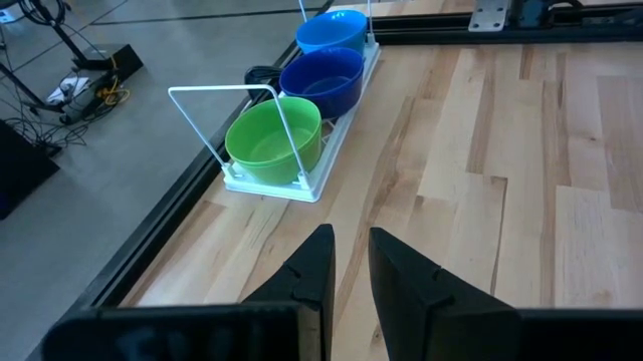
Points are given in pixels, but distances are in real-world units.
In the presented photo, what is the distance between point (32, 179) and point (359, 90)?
8.142ft

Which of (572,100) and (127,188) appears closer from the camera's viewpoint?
(572,100)

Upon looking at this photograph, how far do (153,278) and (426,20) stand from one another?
588 mm

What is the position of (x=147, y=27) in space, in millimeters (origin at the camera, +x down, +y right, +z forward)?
(-1770, -2008, 3651)

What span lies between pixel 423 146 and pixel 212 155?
0.28m

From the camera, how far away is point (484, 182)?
1.150 ft

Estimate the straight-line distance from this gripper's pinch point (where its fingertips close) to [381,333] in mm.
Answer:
202

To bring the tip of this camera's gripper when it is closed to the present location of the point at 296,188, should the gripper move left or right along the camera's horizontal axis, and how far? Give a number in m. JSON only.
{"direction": "left", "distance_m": 0.043}

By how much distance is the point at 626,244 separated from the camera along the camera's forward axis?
0.907 ft

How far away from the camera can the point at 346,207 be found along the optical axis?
371 millimetres

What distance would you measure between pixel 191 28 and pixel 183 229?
358.0 cm

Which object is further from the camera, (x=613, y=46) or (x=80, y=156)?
(x=80, y=156)

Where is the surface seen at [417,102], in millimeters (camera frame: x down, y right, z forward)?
(-115, 132, 462)

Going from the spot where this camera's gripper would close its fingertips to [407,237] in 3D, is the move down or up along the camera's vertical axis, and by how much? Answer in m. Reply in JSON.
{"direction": "down", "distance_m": 0.035}

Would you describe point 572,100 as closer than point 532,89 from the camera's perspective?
Yes

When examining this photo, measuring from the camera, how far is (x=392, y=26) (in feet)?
1.99

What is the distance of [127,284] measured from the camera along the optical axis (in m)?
0.36

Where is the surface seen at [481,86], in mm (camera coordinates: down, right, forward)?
(-135, 220, 452)

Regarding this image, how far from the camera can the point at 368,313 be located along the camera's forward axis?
0.950ft

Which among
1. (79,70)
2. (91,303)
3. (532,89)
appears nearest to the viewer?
(91,303)

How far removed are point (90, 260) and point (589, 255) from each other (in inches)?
76.22

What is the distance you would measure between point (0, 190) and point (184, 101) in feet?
3.94

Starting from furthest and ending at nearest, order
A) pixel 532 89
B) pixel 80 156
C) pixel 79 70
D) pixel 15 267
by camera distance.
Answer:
pixel 79 70
pixel 80 156
pixel 15 267
pixel 532 89

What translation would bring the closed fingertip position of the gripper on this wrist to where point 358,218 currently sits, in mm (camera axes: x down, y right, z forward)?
(19, 27, 249)

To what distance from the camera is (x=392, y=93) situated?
1.602 feet

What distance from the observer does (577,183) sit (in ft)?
1.06

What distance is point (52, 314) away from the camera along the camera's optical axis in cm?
143.4
